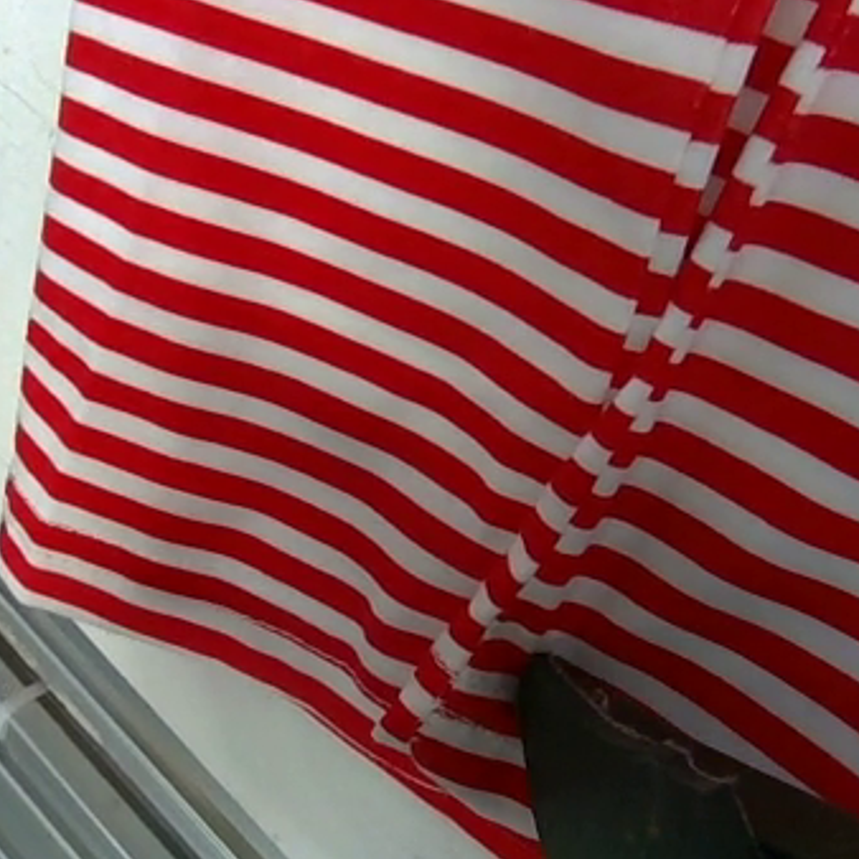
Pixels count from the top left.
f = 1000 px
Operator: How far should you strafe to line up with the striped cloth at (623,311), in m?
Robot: right: 0.046
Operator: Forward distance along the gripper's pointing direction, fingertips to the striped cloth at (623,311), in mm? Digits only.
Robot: 19
